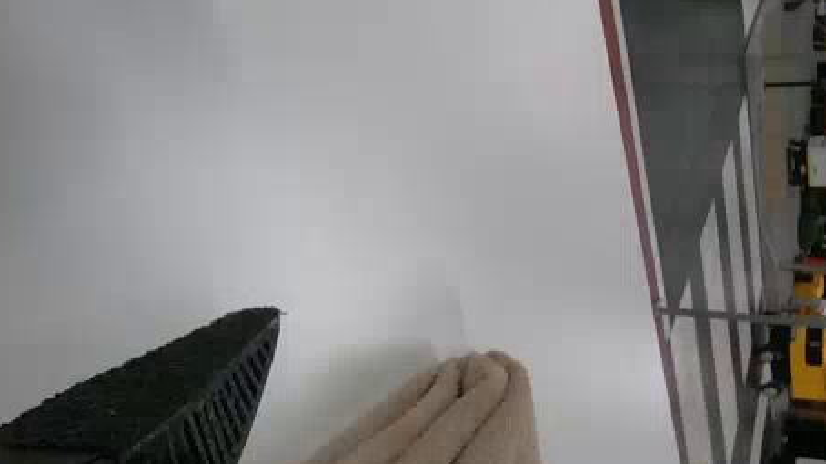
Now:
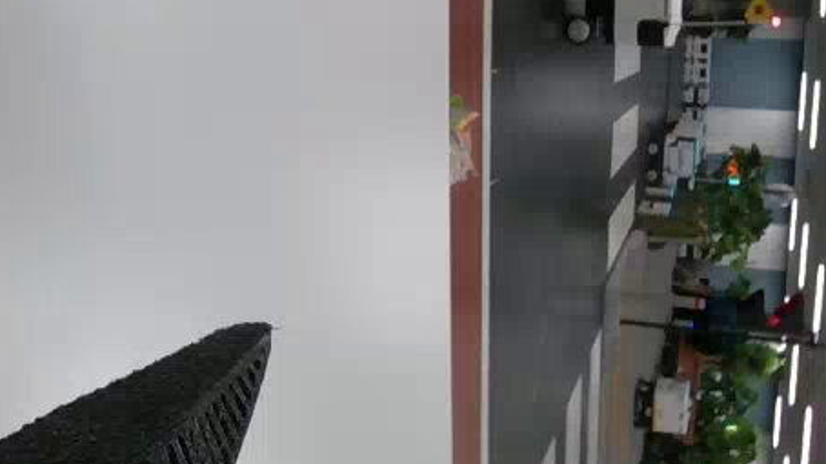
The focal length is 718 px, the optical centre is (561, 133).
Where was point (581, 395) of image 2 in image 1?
[734, 161]
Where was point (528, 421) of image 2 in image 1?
[686, 187]
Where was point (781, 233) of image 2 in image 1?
out of view
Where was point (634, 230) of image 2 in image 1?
out of view
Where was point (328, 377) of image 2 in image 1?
[485, 72]
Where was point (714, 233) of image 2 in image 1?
out of view
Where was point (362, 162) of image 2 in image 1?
out of view
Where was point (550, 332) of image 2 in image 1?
[695, 103]
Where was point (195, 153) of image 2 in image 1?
out of view
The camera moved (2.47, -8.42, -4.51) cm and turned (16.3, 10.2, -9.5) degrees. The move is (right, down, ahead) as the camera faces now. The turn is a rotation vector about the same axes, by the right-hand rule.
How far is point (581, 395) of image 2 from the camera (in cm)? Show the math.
Match in image 1: (734, 161)
Lens distortion: small
Corrected for the turn = (734, 161) rotated by (-16.3, -10.2, 9.5) degrees = (584, 389)
Disparity in y = 389 − 395 = -6 px, too small to triangulate
Estimated depth ≈ 594.8 cm
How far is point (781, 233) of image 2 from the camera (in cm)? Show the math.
Match in image 1: out of view, so can't triangulate
Estimated depth ≈ 1195.9 cm
